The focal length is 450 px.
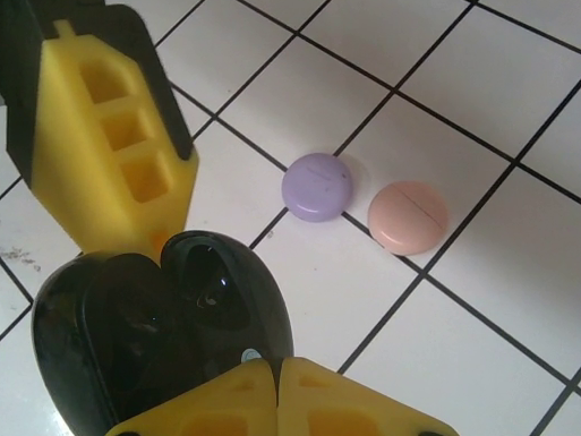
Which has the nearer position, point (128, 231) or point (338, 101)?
point (128, 231)

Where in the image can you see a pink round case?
[408,218]

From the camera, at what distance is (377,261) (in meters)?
0.30

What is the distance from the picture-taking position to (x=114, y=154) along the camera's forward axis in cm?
9.6

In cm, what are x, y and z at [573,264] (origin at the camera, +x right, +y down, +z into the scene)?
(17.3, 2.8, 27.9)

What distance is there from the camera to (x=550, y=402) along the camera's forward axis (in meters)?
0.26

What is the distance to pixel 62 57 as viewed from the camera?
0.296 feet

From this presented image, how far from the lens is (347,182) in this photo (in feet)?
0.99

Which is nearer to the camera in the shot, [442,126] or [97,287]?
[97,287]

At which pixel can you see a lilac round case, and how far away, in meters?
(317, 186), 0.302 meters

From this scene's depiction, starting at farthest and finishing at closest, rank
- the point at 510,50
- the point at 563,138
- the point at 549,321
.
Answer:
the point at 510,50 → the point at 563,138 → the point at 549,321

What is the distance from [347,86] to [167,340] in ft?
0.98

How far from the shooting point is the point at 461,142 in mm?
319

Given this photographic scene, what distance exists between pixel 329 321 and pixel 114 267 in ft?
0.73

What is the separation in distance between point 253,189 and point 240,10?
17.6 centimetres

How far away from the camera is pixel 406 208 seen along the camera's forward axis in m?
0.29

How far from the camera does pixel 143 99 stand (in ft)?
0.33

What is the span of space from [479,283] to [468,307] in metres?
0.02

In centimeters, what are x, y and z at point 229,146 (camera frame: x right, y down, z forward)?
(-4.8, -5.5, 34.7)
